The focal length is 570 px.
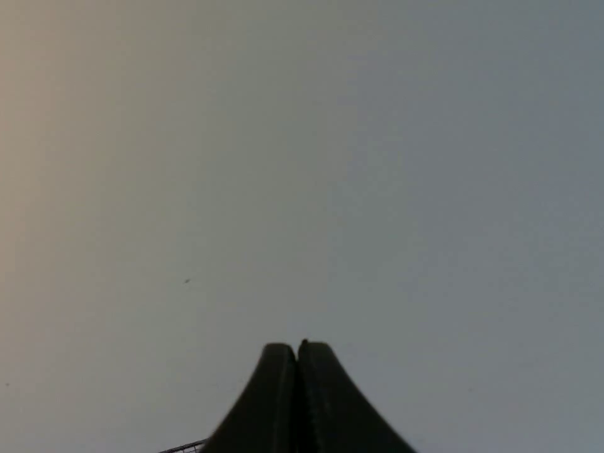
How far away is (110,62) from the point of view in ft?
1.14

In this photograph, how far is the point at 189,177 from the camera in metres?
0.34

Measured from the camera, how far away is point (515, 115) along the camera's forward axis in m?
0.33

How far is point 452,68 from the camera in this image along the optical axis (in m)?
0.33

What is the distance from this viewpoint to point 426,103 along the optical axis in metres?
0.33

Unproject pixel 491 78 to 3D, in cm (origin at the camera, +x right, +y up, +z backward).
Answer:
(10.6, 8.3, -32.9)

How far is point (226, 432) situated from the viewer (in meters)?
0.08

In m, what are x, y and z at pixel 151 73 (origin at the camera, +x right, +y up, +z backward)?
(-0.092, 0.093, -0.345)

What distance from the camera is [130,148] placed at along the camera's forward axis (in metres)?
0.35

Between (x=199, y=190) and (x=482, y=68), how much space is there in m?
0.18

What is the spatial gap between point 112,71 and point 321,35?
0.13m

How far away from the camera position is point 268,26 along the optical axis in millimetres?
340

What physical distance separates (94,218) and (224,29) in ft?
0.46

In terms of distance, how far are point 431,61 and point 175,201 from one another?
17.0 centimetres

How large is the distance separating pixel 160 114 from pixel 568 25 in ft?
0.78

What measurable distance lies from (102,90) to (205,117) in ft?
0.22

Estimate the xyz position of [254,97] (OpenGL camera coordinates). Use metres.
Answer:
(-0.028, 0.077, -0.340)

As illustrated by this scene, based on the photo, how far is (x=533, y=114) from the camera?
12.90 inches
